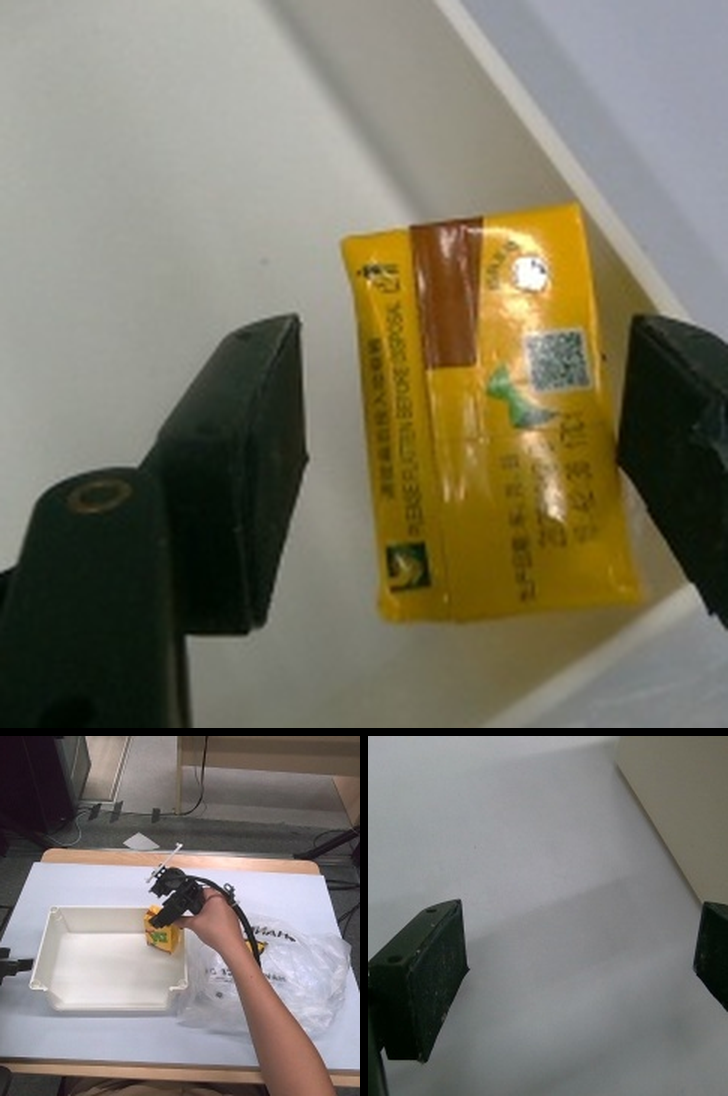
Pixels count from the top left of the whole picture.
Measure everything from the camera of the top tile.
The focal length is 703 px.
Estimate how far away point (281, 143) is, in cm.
23.1
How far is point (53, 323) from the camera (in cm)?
22.1
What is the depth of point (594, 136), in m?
0.231
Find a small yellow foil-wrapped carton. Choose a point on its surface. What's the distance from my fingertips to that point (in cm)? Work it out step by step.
Where the fingertips would meet: at (479, 388), depth: about 11.2 cm
Small yellow foil-wrapped carton: at (490, 430), depth: about 11.5 cm
Forward = object depth - fingertip depth = 11.5 - 11.2 = 0.3 cm
Right of the fingertips: about 0.2 cm
Down from the fingertips: about 0.7 cm
Total distance = sqrt(forward^2 + right^2 + down^2) = sqrt(0.3^2 + 0.2^2 + 0.7^2) = 0.8 cm
